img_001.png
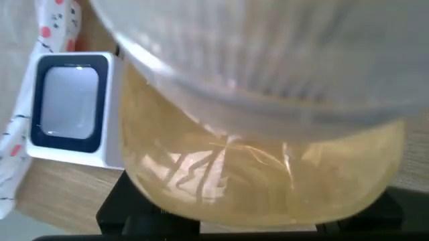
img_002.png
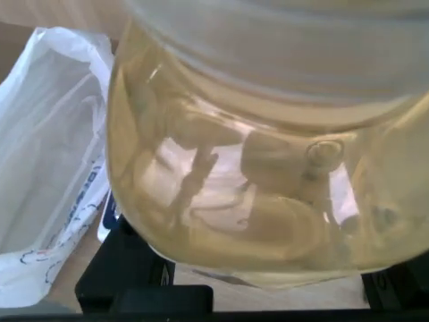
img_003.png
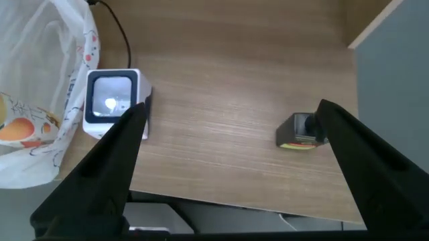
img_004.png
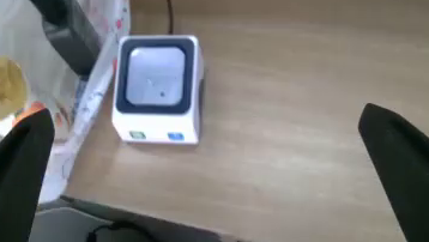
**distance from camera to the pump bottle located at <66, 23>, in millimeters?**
Approximately 429 millimetres

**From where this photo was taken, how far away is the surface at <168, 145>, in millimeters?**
Approximately 472 millimetres

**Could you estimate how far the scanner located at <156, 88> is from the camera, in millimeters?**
Approximately 434 millimetres

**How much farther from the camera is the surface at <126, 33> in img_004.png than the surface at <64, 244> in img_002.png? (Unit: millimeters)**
114 millimetres

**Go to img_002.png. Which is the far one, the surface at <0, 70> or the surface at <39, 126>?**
The surface at <0, 70>

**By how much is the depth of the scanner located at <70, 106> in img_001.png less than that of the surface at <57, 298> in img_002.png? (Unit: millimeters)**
172 millimetres

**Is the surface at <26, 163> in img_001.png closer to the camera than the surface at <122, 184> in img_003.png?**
No

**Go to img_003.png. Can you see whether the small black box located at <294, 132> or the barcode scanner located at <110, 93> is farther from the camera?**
The barcode scanner

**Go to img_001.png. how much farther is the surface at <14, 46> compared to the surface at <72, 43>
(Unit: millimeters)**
Approximately 64 millimetres

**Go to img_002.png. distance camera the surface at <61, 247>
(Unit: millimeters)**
Approximately 359 millimetres

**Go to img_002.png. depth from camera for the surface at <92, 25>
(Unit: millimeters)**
Approximately 632 millimetres

